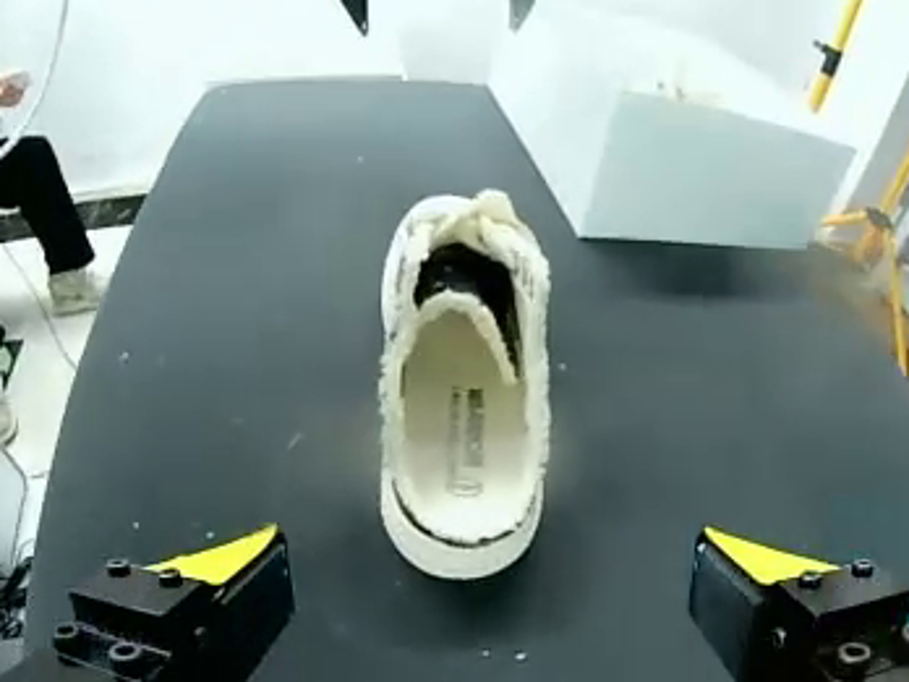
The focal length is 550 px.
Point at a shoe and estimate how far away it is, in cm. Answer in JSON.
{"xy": [468, 275], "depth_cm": 29.2}
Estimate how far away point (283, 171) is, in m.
0.476
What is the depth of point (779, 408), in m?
0.366
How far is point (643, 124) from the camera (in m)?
0.398
